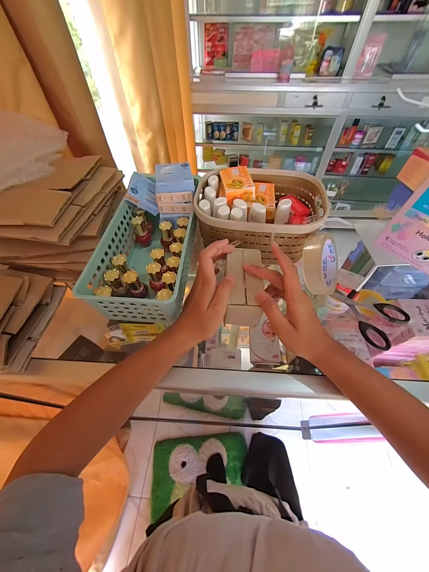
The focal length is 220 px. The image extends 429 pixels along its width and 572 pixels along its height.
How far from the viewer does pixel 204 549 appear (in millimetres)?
196

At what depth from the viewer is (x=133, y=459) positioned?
1070 millimetres

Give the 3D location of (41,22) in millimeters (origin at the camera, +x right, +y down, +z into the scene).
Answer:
(-299, -457, 374)

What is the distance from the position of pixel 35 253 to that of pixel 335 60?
1821mm

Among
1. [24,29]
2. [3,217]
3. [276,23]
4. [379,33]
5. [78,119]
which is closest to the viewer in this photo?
[3,217]

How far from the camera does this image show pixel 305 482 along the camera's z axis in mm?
1035

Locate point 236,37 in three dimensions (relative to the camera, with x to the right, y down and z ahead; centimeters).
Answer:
(13.5, -151.1, 131.6)

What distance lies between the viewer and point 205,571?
0.585 ft

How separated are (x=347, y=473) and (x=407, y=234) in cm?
120.1

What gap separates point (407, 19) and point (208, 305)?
196.5 cm

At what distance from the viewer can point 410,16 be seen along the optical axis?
112.4 centimetres

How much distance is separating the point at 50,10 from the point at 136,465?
1524mm

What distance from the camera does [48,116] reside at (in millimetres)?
443

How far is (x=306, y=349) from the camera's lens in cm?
26.8

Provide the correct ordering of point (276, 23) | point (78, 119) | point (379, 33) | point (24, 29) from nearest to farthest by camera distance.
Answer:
1. point (24, 29)
2. point (78, 119)
3. point (379, 33)
4. point (276, 23)

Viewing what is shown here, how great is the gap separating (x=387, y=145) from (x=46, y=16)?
5.989 ft

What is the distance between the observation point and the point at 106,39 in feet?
2.121

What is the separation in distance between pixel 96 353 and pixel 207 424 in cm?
97.4

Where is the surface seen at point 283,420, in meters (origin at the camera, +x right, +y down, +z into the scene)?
(0.356, 0.696, 1.122)

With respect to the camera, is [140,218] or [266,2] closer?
[140,218]

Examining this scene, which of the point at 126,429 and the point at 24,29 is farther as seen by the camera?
the point at 126,429

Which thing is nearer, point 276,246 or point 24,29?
point 276,246

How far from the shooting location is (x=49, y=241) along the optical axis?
0.319m
